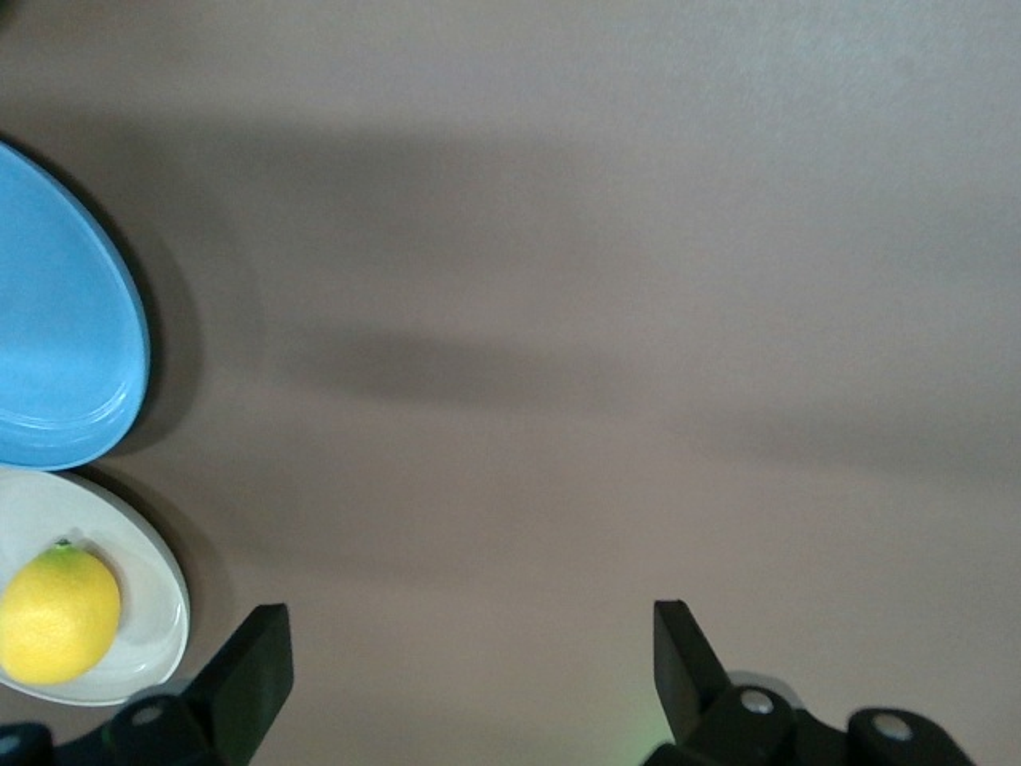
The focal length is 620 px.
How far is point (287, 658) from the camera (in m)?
0.148
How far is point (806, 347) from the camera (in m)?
0.302
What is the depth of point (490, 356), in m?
0.326
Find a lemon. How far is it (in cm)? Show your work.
Pixel: (56, 615)
Endpoints: (61, 543), (61, 683)
Apparent size = 683 - 543 = 140 px
Real size ~ 8.7 cm
Depth = focal length * real size / apparent size = 620 * 8.7 / 140 = 38.5 cm
